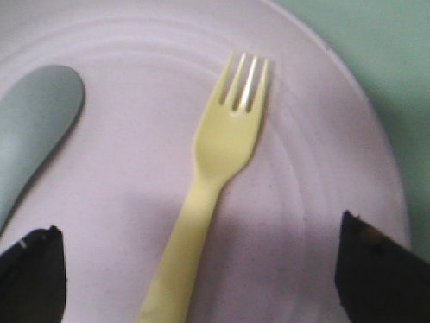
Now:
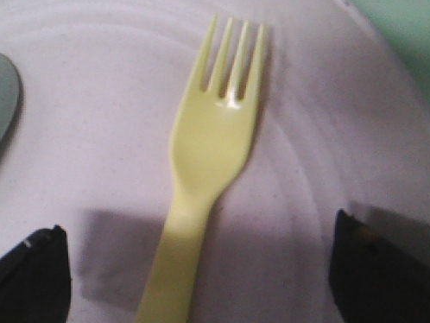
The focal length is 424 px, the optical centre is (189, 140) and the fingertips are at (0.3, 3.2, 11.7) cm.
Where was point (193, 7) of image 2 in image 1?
[218, 44]
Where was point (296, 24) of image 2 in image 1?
[293, 61]
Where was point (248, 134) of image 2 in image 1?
[252, 137]
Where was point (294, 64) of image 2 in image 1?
[289, 89]
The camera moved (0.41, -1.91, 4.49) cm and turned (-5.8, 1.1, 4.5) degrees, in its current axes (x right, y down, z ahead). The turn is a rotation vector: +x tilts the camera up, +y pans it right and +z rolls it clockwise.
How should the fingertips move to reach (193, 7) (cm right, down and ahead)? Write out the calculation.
Match in image 1: (218, 44)
Lens distortion: small
With the camera's turn undone = (218, 44) rotated by (5.8, -1.1, -4.5) degrees = (201, -4)
Disparity in y = -4 - 7 = -11 px
Pixels from centre = -4 - 140 = -144 px
Depth = (focal length · move down - pixels from centre · move ahead) / disparity = (424 · (-1.91) - (-144) · 4.49) / (-11) = (-809.84 - (-646.56)) / (-11) = -163.28 / (-11) = 14.8 cm
Right of the camera = (x - centre x) · depth / focal length = (193 - 189) · 14.8 / 424 = 0.1 cm
Down from the camera = (y - centre y) · depth / focal length = (7 - 140) · 14.8 / 424 = -4.6 cm
Offset = (right, down, depth) - fingertips = (0.1, -4.6, 14.8) - (0.3, 3.2, 11.7) = (-0.2, -7.8, 3.1) cm
Is that point where the fingertips would close? no
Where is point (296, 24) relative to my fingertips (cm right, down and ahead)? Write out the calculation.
Match in image 1: (293, 61)
Lens distortion: small
With the camera's turn undone = (293, 61) rotated by (5.8, -1.1, -4.5) degrees = (279, 8)
Disparity in x = 279 - 296 = -17 px
Pixels from centre = 279 - 189 = 90 px
Depth = (focal length · move right - pixels from centre · move ahead) / disparity = (424 · 0.41 - 90 · 4.49) / (-17) = (173.84 - 404.1) / (-17) = -230.26 / (-17) = 13.5 cm
Right of the camera = (x - centre x) · depth / focal length = (296 - 189) · 13.5 / 424 = 3.4 cm
Down from the camera = (y - centre y) · depth / focal length = (24 - 140) · 13.5 / 424 = -3.7 cm
Offset = (right, down, depth) - fingertips = (3.4, -3.7, 13.5) - (0.3, 3.2, 11.7) = (3.1, -6.9, 1.8) cm
Is that point where the fingertips would close? no
